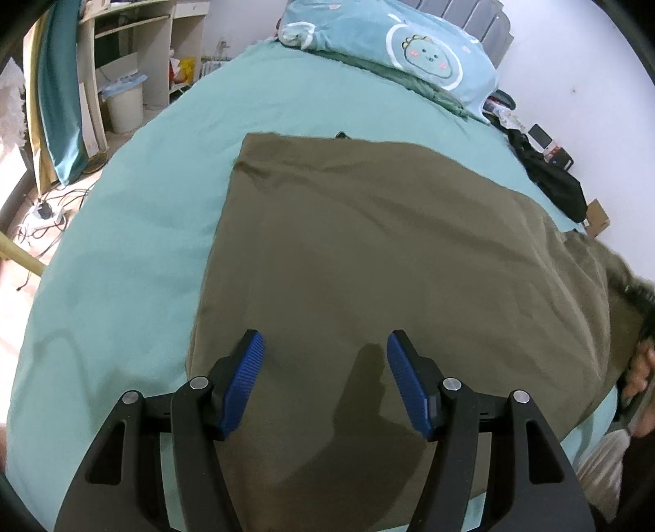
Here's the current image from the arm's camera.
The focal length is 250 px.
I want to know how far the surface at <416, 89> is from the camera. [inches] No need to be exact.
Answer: 27in
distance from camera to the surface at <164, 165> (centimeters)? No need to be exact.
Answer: 20cm
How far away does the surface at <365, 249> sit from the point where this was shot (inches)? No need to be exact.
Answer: 7in
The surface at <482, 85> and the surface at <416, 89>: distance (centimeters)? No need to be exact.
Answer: 40cm
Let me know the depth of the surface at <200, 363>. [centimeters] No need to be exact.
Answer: 12cm
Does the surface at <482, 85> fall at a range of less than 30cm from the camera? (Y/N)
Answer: N
